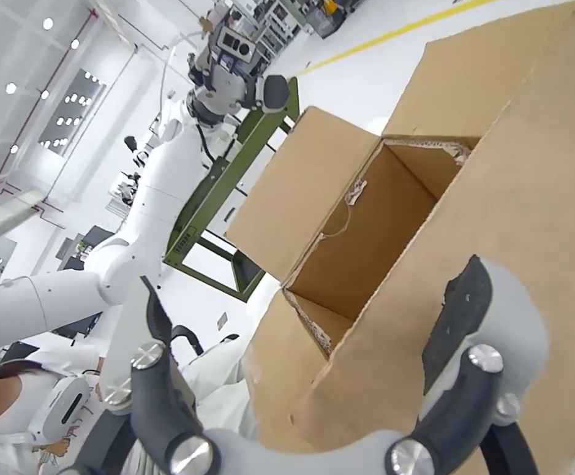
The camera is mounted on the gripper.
Operator: For the point at [217, 414] and the point at [98, 28], whose distance to the camera is larger?
Robot: The point at [98, 28].
Operator: For the point at [150, 212] and the point at [439, 418], whose distance to the camera is larger?
Robot: The point at [150, 212].
Operator: For the point at [3, 463] and the point at [11, 314], whose distance to the camera is larger?
Robot: The point at [3, 463].
Operator: What's the camera's distance to the point at [497, 444]? I need it in centimetres.
Robot: 6.4 cm.
